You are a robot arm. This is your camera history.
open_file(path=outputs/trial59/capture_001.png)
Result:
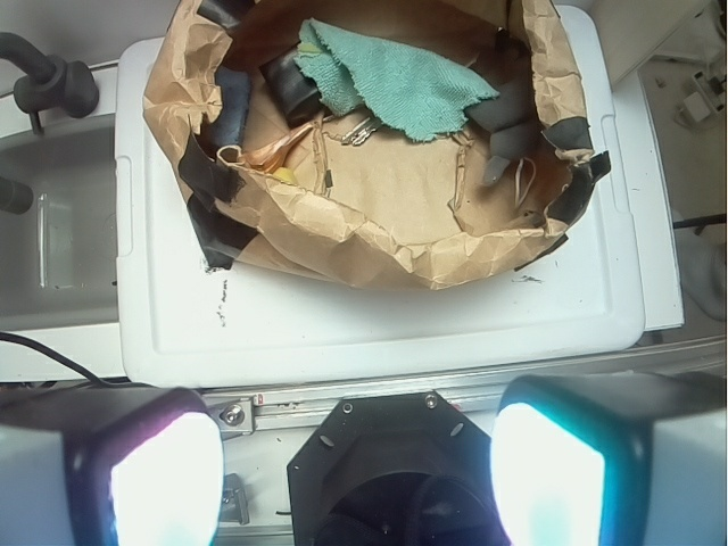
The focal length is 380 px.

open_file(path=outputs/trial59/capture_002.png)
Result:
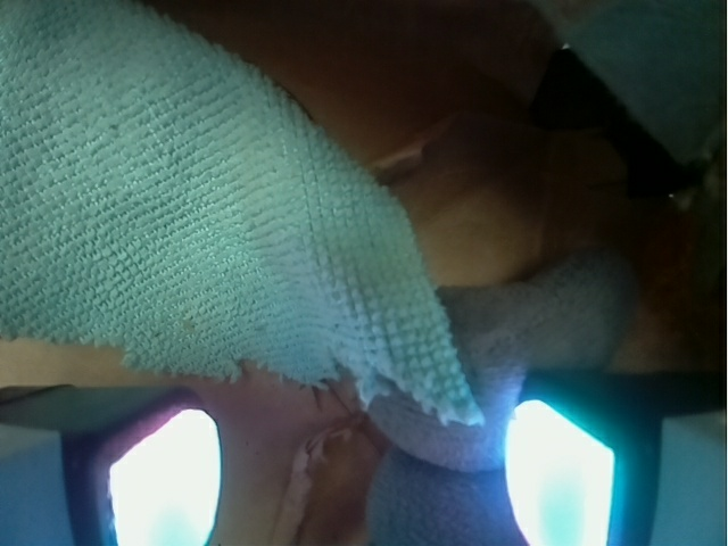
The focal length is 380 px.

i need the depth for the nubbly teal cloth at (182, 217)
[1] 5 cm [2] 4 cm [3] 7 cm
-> [3]
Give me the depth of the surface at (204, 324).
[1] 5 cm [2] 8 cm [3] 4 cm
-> [2]
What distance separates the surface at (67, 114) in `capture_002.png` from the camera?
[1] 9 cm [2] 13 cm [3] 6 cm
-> [3]
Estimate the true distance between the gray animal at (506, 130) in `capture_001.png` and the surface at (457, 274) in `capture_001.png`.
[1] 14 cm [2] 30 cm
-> [1]
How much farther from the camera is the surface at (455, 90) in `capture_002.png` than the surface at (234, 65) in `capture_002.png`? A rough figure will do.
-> 2 cm.
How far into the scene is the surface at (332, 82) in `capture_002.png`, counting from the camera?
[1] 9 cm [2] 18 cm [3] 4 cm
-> [1]
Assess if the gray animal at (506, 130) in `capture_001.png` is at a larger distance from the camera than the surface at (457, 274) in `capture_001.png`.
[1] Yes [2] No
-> [1]
